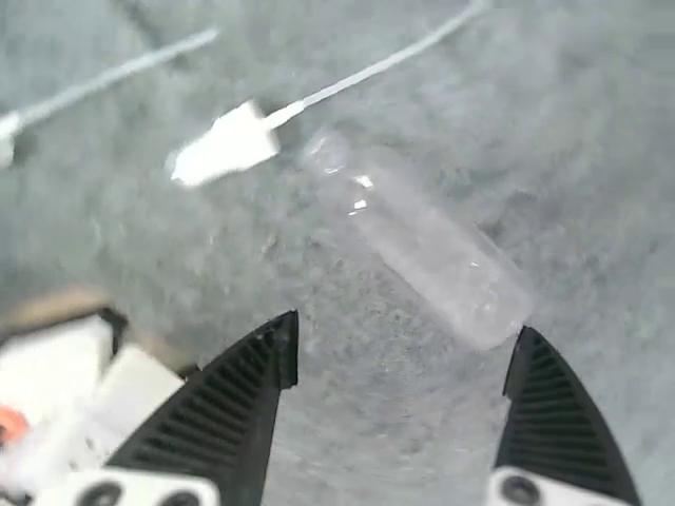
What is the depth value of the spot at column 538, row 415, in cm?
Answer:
9.4 centimetres
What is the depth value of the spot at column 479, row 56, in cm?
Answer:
19.7 centimetres
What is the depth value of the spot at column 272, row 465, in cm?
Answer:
27.5 centimetres
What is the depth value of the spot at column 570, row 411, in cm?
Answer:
9.4 centimetres
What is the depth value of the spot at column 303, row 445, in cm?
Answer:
27.0 centimetres
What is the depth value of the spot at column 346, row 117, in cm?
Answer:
20.4 centimetres
